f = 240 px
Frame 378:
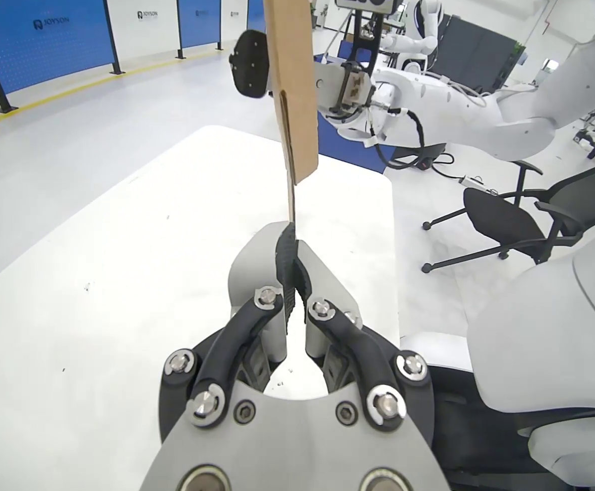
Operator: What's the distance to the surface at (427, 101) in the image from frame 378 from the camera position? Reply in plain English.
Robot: The camera sees the surface at (427, 101) in the image from frame 378 at a depth of 315 millimetres.
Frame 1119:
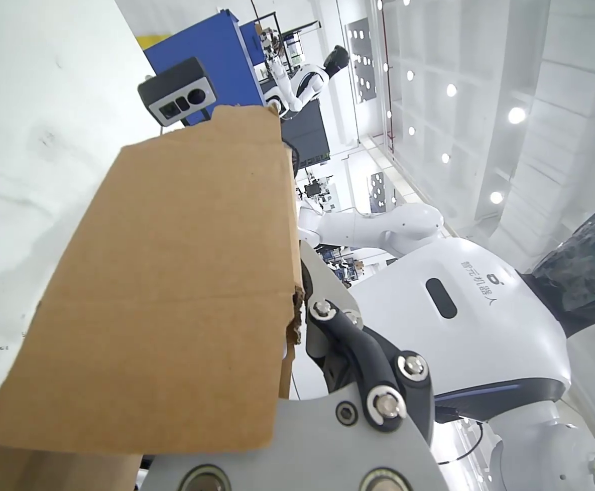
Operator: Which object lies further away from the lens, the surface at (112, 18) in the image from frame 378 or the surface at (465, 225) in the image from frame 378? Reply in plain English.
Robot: Of the surface at (112, 18) in the image from frame 378 and the surface at (465, 225) in the image from frame 378, the one with the larger depth is the surface at (112, 18) in the image from frame 378.
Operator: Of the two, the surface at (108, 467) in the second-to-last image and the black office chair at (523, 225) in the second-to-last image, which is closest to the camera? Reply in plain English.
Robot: Between the surface at (108, 467) in the second-to-last image and the black office chair at (523, 225) in the second-to-last image, the one closer to the camera is the surface at (108, 467) in the second-to-last image.
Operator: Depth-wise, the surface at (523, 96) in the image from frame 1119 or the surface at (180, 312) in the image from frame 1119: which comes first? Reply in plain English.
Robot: Between the surface at (523, 96) in the image from frame 1119 and the surface at (180, 312) in the image from frame 1119, the one more in the foreground is the surface at (180, 312) in the image from frame 1119.
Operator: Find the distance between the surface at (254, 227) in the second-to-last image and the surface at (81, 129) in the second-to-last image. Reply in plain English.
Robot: Going straight from the surface at (254, 227) in the second-to-last image to the surface at (81, 129) in the second-to-last image covers 2289 millimetres.
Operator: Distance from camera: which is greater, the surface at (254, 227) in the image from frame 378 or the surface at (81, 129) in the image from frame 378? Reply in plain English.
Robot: Measured from the camera, the farther of the surface at (254, 227) in the image from frame 378 and the surface at (81, 129) in the image from frame 378 is the surface at (81, 129) in the image from frame 378.
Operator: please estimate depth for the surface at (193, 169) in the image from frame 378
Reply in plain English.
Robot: The distance from the camera to the surface at (193, 169) in the image from frame 378 comes out to 560 millimetres.
